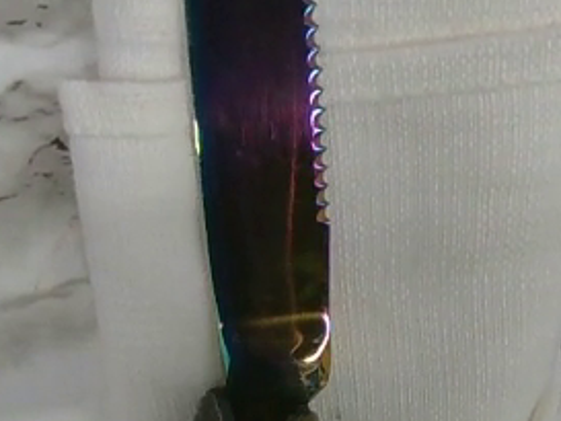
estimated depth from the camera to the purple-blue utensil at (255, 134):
5 in
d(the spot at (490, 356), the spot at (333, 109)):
2 in
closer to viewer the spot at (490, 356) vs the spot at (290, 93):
the spot at (290, 93)
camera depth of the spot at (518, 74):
5 in
